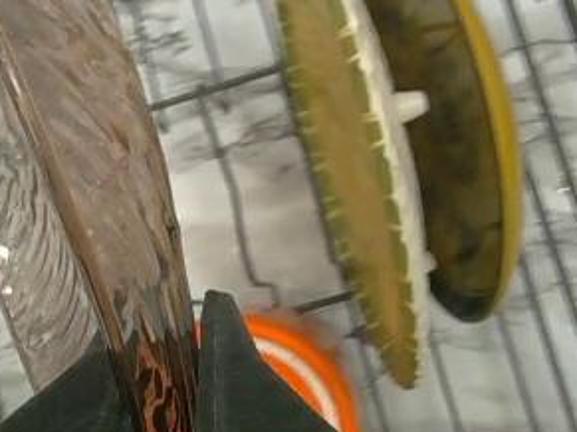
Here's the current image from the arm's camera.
Operator: Can you see whether the spot at x=462, y=369 or the spot at x=232, y=395 is farther from the camera?
1) the spot at x=232, y=395 2) the spot at x=462, y=369
Robot: 2
Operator: The spot at x=482, y=32 — depth?
1) 7.7 cm 2) 13.4 cm 3) 23.1 cm 4) 4.5 cm
Robot: 3
Operator: how far away is the spot at x=435, y=14 from the camera in this shot
1) 24.8 cm 2) 50.2 cm
Robot: 1
Operator: Camera-to-spot at x=191, y=109 range?
1) 68.9 cm 2) 38.6 cm
Robot: 2
Operator: What's the distance from my viewpoint to the spot at x=453, y=423?
1) 363.0 cm 2) 78.0 cm 3) 36.1 cm 4) 168.2 cm
Robot: 3
Operator: I want to know how far the spot at x=244, y=383 is from the camera.
1) 2.3 cm 2) 19.9 cm 3) 9.8 cm 4) 4.8 cm
Robot: 3
Operator: Can you estimate how far the spot at x=435, y=14 is from the spot at x=232, y=395?
1) 2.4 cm 2) 4.7 cm 3) 18.3 cm 4) 9.2 cm
Robot: 3
